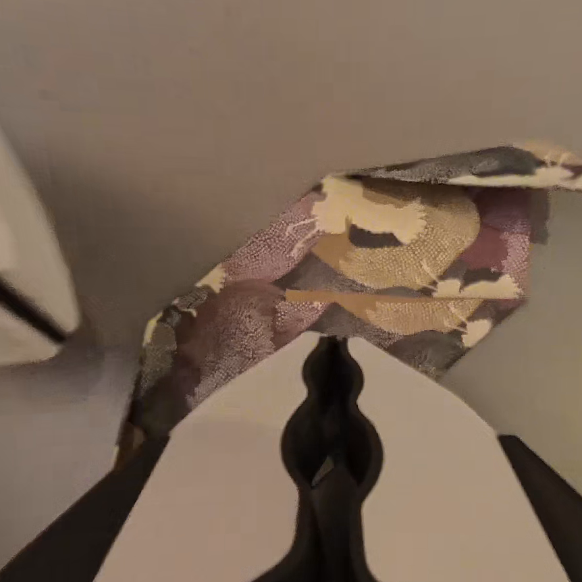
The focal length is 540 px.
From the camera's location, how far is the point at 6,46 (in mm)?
203

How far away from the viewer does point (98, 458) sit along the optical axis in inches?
5.95

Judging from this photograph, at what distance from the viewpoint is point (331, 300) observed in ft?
0.49

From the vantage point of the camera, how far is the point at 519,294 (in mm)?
139

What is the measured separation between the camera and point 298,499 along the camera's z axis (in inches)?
3.03

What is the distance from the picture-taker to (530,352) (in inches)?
5.27

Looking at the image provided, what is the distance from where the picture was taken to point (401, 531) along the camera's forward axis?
70 mm

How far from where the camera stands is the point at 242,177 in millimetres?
169
